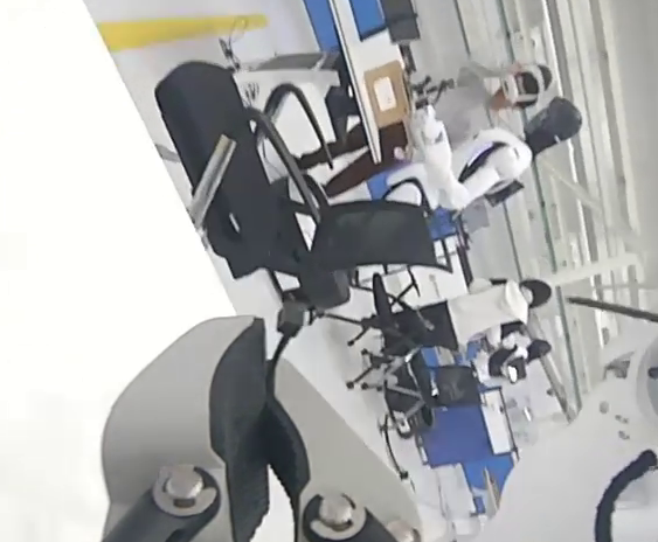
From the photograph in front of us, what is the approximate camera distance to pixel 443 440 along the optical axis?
4732 millimetres

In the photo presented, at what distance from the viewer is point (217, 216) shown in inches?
48.33

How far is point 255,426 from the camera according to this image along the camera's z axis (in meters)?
0.12

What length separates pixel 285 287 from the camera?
11.450 feet

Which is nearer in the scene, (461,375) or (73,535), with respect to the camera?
(73,535)

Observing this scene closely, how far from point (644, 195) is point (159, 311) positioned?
6671 millimetres

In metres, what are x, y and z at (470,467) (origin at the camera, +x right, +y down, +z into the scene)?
(1.264, 1.743, 4.911)

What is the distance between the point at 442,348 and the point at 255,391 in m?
4.35

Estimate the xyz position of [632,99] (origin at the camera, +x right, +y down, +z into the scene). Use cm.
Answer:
(291.1, -162.8, 596.6)

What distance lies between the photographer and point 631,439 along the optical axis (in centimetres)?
28.0

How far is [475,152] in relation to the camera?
258.5 cm

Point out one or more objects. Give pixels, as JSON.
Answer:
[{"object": "thin black zip tie", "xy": [290, 320]}]

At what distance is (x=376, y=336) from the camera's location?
469.2 cm

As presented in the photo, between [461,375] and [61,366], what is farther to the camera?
[461,375]

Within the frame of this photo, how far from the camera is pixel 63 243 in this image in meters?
0.40

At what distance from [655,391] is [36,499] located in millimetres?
331

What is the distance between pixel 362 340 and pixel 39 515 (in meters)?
4.43

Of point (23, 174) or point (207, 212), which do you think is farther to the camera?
point (207, 212)
